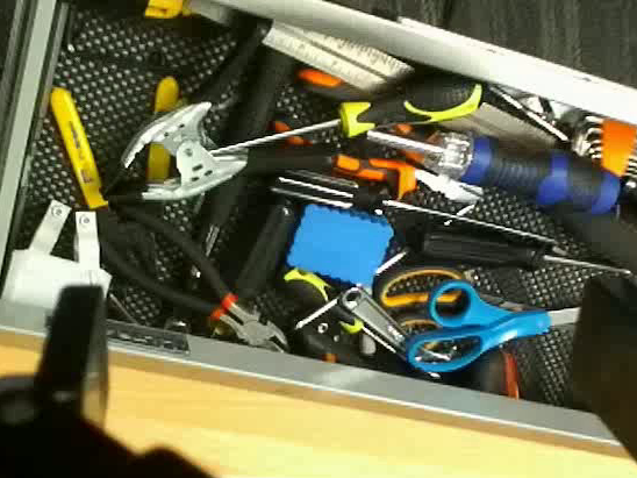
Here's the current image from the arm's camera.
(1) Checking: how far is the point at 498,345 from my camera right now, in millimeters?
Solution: 742
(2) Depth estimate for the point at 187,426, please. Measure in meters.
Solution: 0.624
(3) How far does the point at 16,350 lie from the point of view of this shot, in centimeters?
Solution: 54.9
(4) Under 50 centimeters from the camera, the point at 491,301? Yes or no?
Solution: no
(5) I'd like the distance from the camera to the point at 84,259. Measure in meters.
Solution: 0.605
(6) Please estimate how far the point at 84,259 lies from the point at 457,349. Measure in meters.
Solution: 0.320
